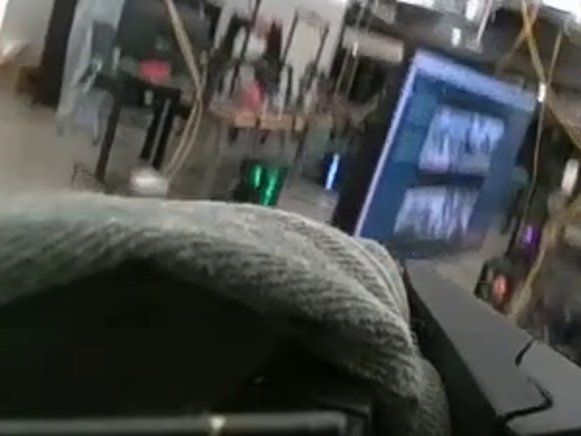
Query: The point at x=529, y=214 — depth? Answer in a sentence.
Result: It's about 3.69 m away.
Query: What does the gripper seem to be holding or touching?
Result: Possibly the grey ribbed fabric, but it's hard to tell
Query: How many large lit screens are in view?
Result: One
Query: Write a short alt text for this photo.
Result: A tilted, blurry view of a cluttered workspace, with grey ribbed fabric close to the camera and a lit monitor behind it.
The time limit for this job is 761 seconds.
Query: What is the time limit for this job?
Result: 761 seconds
